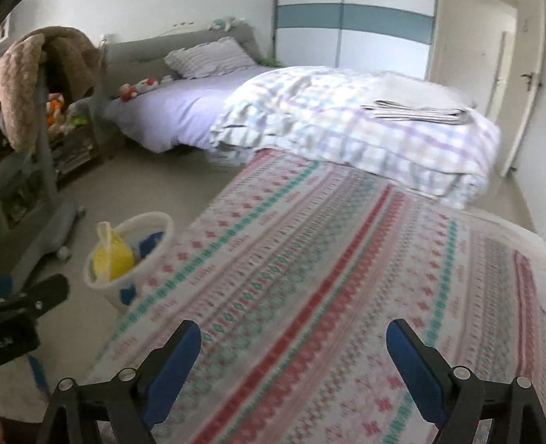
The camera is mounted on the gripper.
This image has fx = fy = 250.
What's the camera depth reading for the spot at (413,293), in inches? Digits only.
11
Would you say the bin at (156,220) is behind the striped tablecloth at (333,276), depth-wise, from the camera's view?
yep
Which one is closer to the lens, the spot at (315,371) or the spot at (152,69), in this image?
spot at (315,371)
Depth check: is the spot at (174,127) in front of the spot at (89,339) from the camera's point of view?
nope
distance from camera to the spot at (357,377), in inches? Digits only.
8
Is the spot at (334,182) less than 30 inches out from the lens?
yep
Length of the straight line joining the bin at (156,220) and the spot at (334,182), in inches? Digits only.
14
